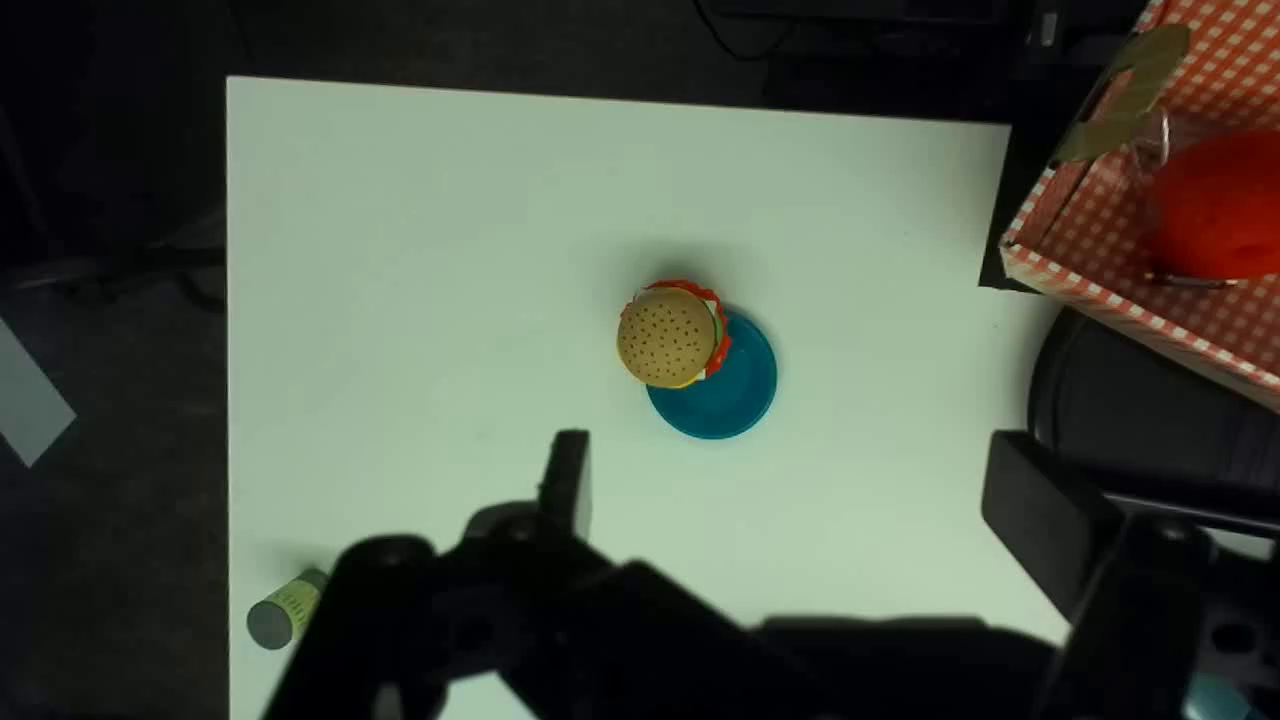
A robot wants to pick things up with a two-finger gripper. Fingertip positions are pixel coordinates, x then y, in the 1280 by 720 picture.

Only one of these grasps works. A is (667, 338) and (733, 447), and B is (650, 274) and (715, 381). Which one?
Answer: B

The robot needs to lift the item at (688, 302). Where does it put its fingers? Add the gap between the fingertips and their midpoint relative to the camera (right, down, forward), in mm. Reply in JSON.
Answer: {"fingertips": [[638, 279], [710, 386]], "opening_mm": 90, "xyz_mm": [21, -21, 511]}

